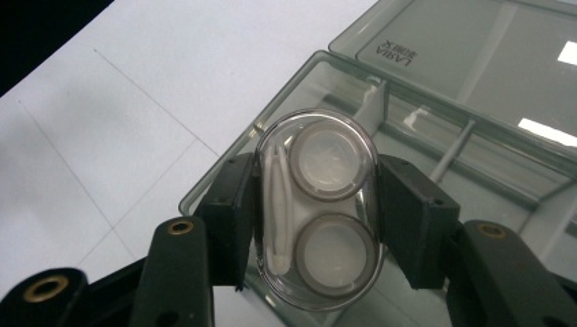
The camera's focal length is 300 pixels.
**Would you say the open grey compartment box at column 441, row 143 or the spot at column 403, row 304 is farther from the camera?**
The open grey compartment box at column 441, row 143

**Who's farther from the camera here, the spot at column 119, row 177 or the spot at column 436, row 126?**
The spot at column 119, row 177

**Estimate the camera's range to the spot at column 540, row 94.**
177 millimeters

**Which is at a greater distance from the camera, the spot at column 82, row 232 or the spot at column 127, row 116?**
The spot at column 127, row 116

**Guess how far the spot at column 335, row 258 is from the lens.**
79 millimeters

**If I drew a straight line from the open grey compartment box at column 441, row 143 to the spot at column 127, row 116, how long would it be?**
256 millimeters

**Could you work out the distance between the spot at column 119, row 177 and the spot at column 436, row 126?**
240 millimeters

